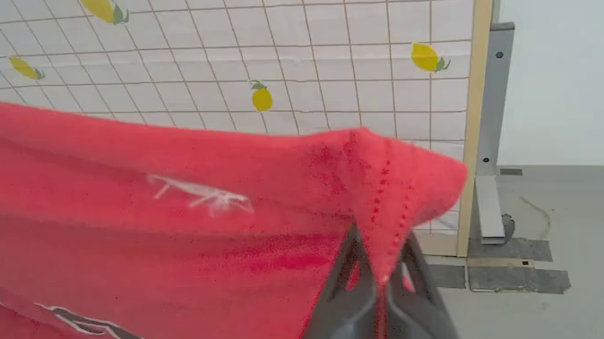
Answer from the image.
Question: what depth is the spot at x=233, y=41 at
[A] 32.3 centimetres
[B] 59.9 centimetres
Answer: [B] 59.9 centimetres

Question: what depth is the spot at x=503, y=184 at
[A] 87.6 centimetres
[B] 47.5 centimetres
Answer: [A] 87.6 centimetres

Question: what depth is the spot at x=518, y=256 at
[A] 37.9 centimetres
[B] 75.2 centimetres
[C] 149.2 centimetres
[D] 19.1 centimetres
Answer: [B] 75.2 centimetres

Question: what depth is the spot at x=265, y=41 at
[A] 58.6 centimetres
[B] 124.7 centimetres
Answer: [A] 58.6 centimetres

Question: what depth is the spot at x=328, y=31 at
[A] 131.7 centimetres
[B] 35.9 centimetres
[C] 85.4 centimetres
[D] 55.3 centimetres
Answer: [D] 55.3 centimetres

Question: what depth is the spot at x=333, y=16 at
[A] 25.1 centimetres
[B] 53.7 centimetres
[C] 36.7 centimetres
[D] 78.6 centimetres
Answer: [B] 53.7 centimetres

